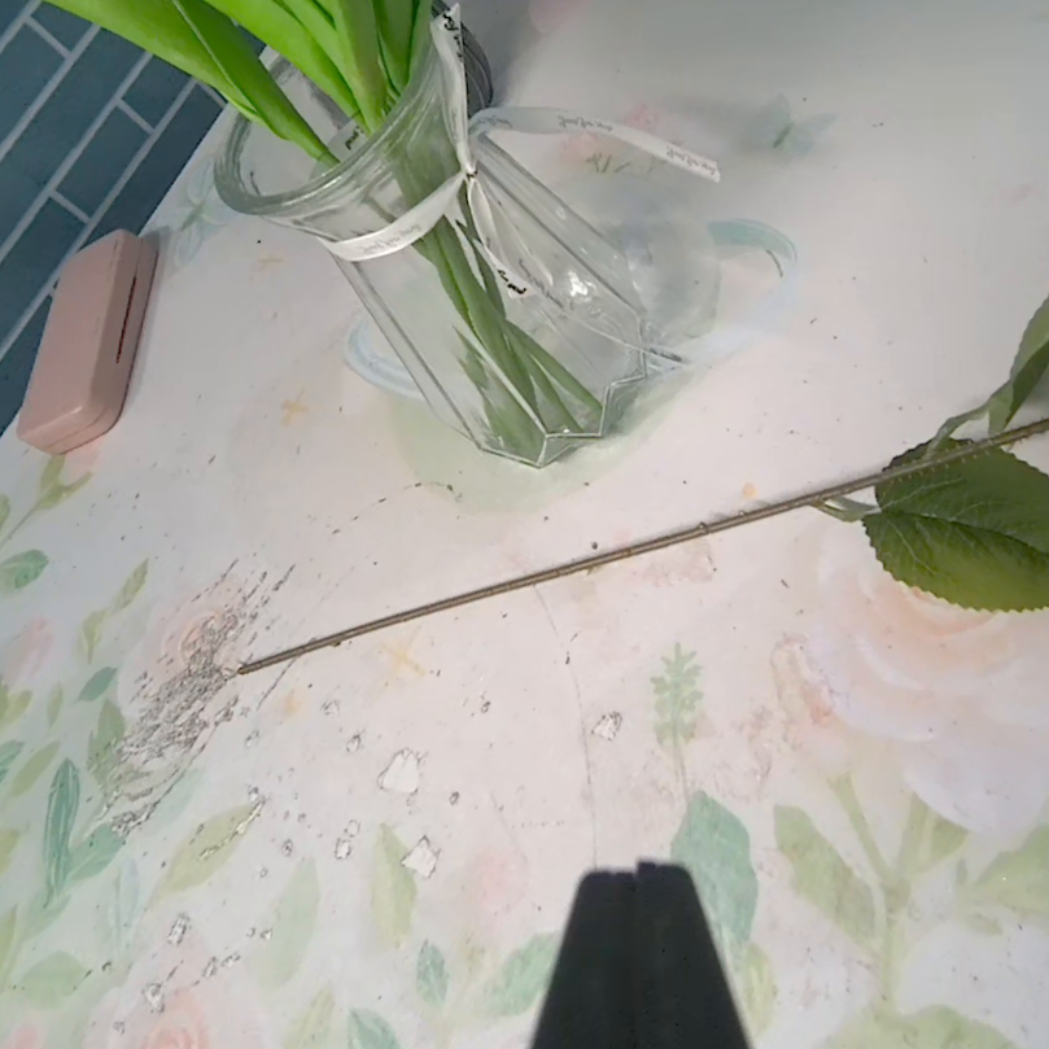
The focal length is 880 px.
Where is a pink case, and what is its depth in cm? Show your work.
Position in the image: (104, 287)
Edges: (59, 453), (121, 231)
Size in the image = √((121 - 59)² + (453 - 231)²) = 230 px
Real size ≈ 16.0 cm
Depth = focal length × real size / size in the image = 880 × 16.0 / 230 = 61.2 cm
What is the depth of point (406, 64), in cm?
28.2
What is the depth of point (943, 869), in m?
0.282
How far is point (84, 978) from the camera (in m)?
0.408
